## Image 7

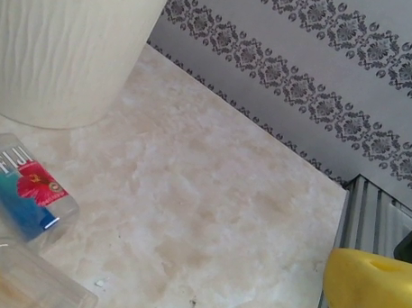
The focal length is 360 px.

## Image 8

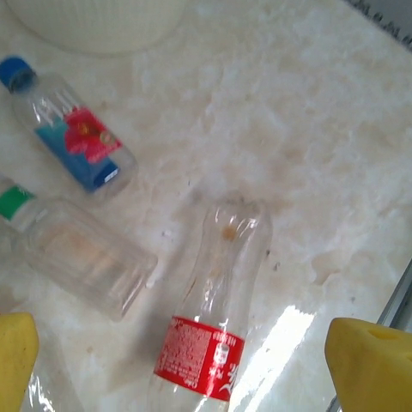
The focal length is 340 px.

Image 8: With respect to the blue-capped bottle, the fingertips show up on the right side of the frame.
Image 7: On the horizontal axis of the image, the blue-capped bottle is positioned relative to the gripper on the left.
